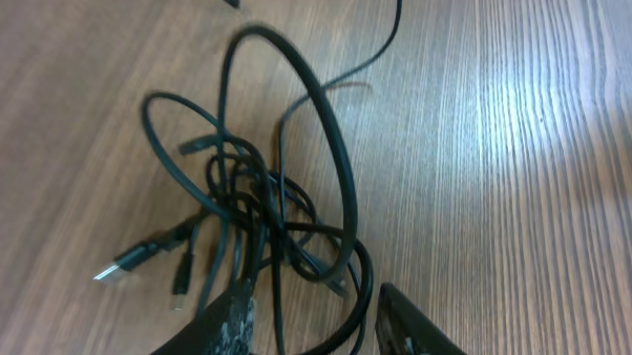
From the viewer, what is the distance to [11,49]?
0.794 feet

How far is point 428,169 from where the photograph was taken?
0.25 metres

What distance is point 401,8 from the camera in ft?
1.03

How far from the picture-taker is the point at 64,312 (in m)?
0.19

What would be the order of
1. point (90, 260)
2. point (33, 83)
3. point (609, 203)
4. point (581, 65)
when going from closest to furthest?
point (90, 260)
point (33, 83)
point (609, 203)
point (581, 65)

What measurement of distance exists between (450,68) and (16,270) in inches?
13.29

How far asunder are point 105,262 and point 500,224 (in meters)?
0.26

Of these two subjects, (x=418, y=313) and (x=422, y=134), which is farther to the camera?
(x=422, y=134)

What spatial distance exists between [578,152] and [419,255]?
176 millimetres

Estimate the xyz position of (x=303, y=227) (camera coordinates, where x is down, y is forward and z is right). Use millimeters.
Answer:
(31, 216, -8)

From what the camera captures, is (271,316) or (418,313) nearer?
(418,313)

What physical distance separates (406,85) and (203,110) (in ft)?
0.53

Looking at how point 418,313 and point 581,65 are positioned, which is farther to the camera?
point 581,65

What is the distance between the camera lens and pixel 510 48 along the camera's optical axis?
1.032 ft

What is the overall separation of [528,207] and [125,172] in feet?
0.94

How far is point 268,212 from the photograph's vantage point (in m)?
0.21

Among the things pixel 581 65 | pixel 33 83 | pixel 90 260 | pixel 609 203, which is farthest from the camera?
pixel 581 65

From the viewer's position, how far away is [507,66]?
30.5 cm

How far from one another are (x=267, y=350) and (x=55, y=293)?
123 millimetres

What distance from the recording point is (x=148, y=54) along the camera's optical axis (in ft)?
0.84

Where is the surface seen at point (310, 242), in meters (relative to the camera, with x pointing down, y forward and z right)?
(0.042, 0.220, -0.004)

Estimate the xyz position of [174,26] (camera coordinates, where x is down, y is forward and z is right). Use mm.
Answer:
(-120, 270, -112)

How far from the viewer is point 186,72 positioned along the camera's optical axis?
0.26 metres
